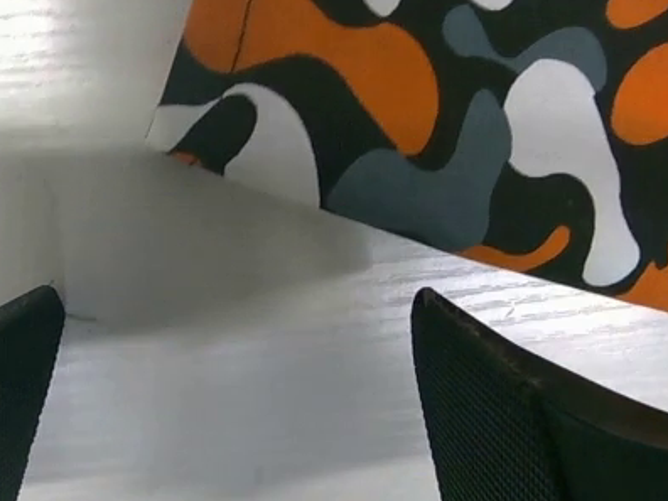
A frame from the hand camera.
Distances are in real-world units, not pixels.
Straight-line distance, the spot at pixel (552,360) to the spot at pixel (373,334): 2in.
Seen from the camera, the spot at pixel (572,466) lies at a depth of 3in.
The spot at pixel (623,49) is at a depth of 7in.
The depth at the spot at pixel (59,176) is 5in.
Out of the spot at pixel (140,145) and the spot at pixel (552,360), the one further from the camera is the spot at pixel (552,360).
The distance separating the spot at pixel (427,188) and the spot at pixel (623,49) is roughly 2in.
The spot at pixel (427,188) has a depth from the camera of 6in.
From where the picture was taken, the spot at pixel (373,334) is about 7in away.
